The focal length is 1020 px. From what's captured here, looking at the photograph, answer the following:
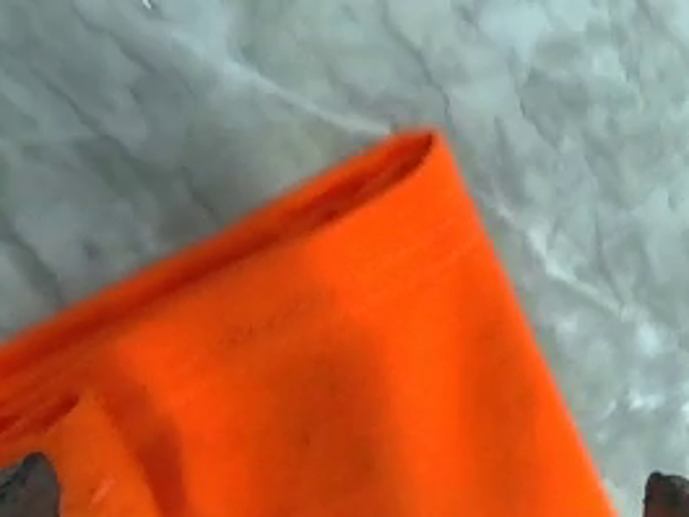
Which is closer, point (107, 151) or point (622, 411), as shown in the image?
point (107, 151)

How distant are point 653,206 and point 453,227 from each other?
1.68 inches

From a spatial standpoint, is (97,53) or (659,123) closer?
(97,53)

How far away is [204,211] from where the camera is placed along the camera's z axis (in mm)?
176

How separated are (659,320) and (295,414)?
3.10 inches

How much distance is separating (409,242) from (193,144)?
41mm

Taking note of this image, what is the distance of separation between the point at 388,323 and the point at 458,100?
0.136ft

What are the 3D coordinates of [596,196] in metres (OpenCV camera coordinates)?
(0.048, -0.012, 0.195)

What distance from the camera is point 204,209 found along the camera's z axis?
0.176 m

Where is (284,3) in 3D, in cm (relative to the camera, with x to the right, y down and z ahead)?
(-0.9, -4.1, 17.0)

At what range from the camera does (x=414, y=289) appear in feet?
0.610

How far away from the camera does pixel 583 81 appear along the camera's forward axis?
0.614 feet

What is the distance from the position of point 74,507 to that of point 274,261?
5.8 centimetres

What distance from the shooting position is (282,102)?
6.85 inches

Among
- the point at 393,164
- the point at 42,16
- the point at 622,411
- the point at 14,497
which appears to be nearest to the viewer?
the point at 14,497

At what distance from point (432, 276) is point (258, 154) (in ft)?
0.127

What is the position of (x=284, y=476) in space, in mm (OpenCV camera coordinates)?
(-11, 41, 189)

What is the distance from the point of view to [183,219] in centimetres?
17.5

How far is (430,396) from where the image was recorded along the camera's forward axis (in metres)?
0.193

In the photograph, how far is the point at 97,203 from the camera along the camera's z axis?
0.171m

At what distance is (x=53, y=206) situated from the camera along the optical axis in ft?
0.554

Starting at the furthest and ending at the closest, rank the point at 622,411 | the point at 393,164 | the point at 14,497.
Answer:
the point at 622,411
the point at 393,164
the point at 14,497

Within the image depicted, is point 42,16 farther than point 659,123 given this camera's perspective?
No
